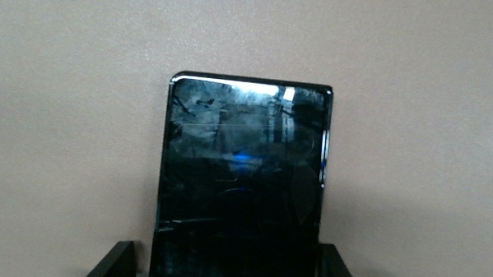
Question: Does the robot need to move its hand up or down, as its camera sees things, to point at the phone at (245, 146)?
Answer: To face the phone head-on, the arm should shift in its camera frame up.

